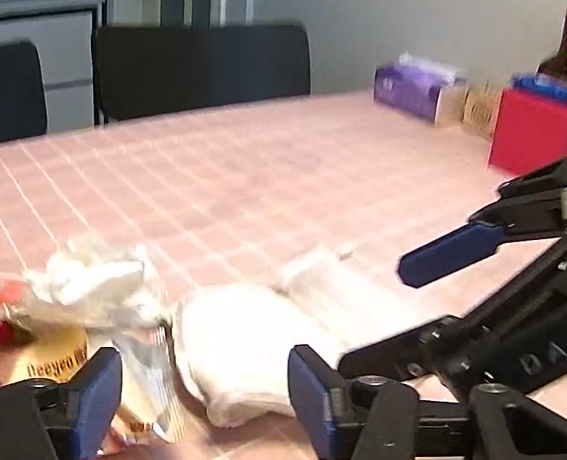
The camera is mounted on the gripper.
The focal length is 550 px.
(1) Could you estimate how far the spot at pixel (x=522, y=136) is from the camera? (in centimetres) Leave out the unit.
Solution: 71.5
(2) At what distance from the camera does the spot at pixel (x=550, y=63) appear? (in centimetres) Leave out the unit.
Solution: 76.4
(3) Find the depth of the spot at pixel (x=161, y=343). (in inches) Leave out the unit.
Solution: 12.9
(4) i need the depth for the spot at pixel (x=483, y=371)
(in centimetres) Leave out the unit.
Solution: 15.3
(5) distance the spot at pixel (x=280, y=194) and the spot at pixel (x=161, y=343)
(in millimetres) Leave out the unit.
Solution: 317
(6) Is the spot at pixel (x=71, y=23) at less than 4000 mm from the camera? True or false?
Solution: True.
